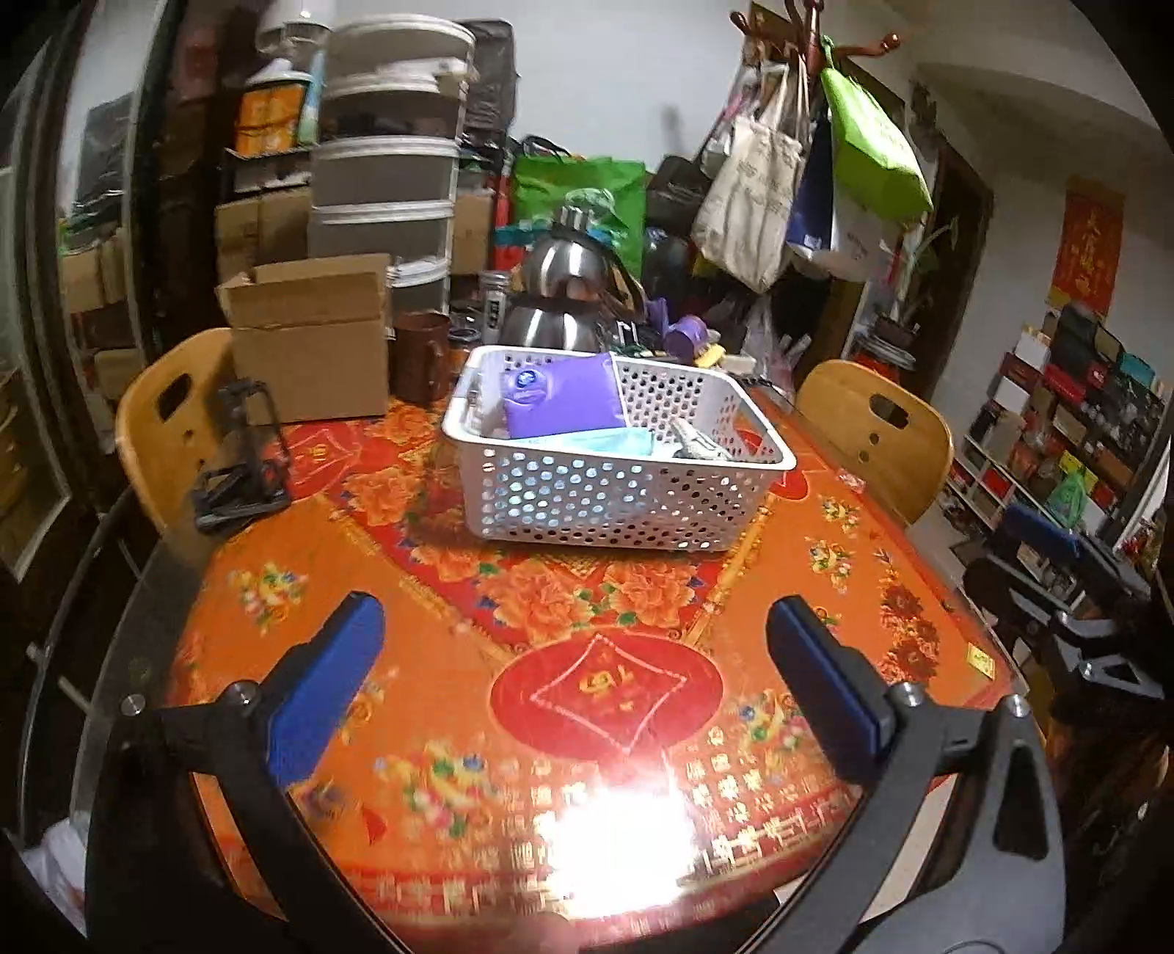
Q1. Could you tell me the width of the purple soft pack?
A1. about 11.7 cm

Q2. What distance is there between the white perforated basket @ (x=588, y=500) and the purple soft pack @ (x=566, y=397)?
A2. about 12.5 cm

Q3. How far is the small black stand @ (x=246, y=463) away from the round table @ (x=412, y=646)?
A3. about 27.2 cm

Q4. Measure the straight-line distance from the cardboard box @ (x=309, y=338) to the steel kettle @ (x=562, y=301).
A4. about 33.5 cm

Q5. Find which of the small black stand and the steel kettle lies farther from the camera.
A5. the steel kettle

